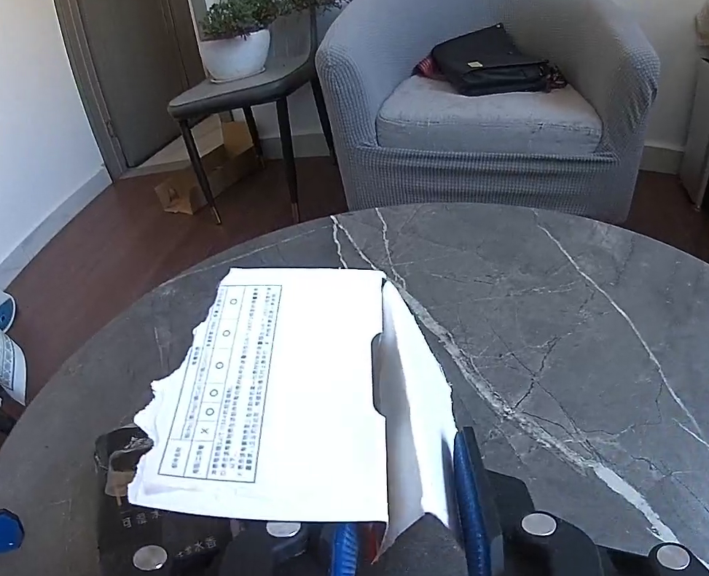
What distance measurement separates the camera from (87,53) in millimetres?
1739

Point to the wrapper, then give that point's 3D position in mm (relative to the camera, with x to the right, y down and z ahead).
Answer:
(120, 460), at (-92, 63, 145)

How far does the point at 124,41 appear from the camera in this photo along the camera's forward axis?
1916 millimetres

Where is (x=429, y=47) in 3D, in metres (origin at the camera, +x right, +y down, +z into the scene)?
(0.197, -0.707, 1.159)

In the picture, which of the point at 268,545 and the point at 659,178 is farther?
the point at 659,178

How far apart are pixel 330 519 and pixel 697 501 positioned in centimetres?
13.7

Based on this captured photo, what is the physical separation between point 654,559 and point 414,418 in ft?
0.201

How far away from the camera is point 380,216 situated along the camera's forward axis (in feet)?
0.942

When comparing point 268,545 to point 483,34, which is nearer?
point 268,545

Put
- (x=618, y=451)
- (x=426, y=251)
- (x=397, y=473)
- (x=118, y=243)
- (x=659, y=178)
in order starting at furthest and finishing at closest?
1. (x=118, y=243)
2. (x=659, y=178)
3. (x=426, y=251)
4. (x=618, y=451)
5. (x=397, y=473)

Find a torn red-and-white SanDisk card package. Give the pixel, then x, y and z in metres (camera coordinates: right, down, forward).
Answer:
[280, 409], at (-0.017, 0.027, 0.097)

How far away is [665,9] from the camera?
0.957 metres

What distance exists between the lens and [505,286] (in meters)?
0.218

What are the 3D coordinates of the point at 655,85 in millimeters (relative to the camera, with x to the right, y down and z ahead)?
(563, -411, 658)

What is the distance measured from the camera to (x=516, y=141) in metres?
0.847

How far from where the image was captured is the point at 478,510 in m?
0.078

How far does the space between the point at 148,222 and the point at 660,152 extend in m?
1.907

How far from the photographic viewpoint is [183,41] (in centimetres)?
229.0

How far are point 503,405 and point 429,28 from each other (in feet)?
4.128
